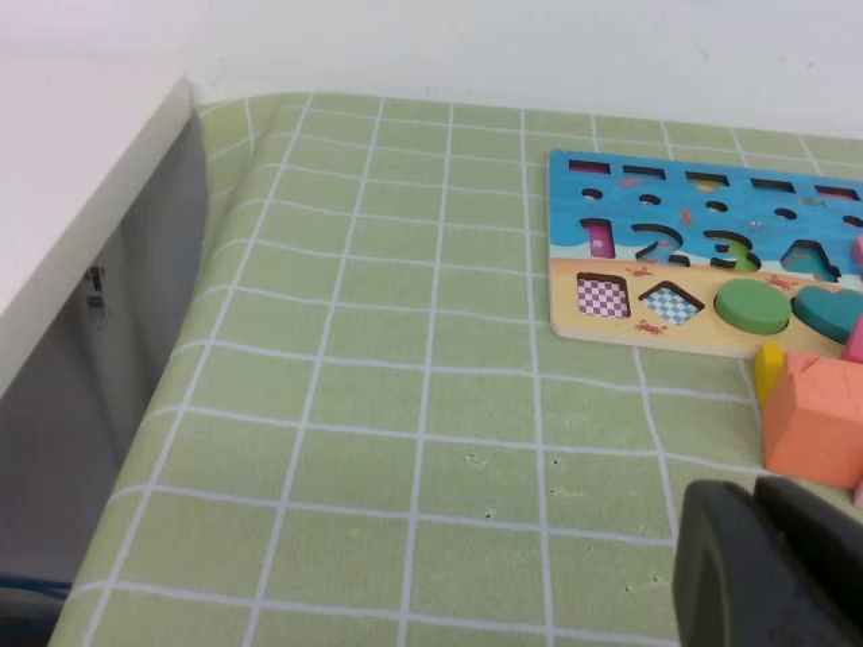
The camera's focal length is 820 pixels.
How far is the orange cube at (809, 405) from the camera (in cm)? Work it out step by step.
Actual size: about 5.1 cm
Endpoints: (809, 353), (809, 480)
Size in pixels = 480 - 353 = 127 px
Distance = focal length * actual size / size in pixels = 820 * 5.1 / 127 = 32.9 cm
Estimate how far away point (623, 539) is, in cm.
30.6
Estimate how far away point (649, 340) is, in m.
0.395
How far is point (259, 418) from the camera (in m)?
0.346
